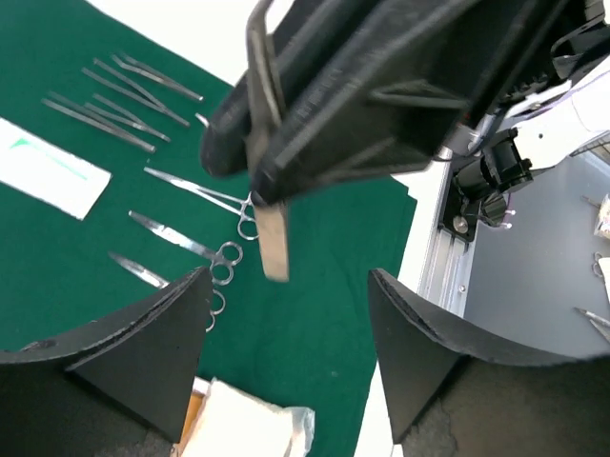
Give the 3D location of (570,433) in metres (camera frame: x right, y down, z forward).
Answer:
(0.030, 0.023, 0.042)

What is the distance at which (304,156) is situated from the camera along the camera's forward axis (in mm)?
77

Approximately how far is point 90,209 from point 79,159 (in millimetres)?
61

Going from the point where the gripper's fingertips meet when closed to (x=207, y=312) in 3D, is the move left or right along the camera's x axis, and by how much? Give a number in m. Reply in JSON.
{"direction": "left", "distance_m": 0.031}

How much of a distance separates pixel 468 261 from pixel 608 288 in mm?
346

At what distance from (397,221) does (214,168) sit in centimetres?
50.5

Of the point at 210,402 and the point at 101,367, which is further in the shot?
the point at 210,402

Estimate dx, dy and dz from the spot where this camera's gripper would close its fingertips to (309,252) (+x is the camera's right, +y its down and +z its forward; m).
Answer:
(0.013, 0.009, 0.344)

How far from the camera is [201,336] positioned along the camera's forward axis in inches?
5.29

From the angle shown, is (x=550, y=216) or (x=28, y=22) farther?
(x=550, y=216)

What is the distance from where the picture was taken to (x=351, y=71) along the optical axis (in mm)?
78

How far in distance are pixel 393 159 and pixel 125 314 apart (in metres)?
0.088

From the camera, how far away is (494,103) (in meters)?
0.125

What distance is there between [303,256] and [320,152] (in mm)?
411

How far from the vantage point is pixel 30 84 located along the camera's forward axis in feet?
1.382

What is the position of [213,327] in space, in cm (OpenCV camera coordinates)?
(-10.0, 10.8, 42.2)

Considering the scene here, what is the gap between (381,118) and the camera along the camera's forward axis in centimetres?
9.9

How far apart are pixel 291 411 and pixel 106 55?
0.481 meters

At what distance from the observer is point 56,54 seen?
1.453 ft

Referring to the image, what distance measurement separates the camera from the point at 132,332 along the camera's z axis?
0.084 metres

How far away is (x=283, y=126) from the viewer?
0.250 ft

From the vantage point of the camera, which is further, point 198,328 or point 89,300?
point 89,300

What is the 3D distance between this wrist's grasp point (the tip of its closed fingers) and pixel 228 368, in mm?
307

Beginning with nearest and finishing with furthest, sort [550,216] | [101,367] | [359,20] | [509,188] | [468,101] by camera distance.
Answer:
[101,367] → [359,20] → [468,101] → [509,188] → [550,216]

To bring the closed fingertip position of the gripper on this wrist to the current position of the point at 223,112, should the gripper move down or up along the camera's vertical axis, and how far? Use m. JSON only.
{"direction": "up", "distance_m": 0.044}

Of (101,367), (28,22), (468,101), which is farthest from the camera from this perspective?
(28,22)

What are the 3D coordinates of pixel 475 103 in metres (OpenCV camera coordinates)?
(0.057, -0.043, 0.122)
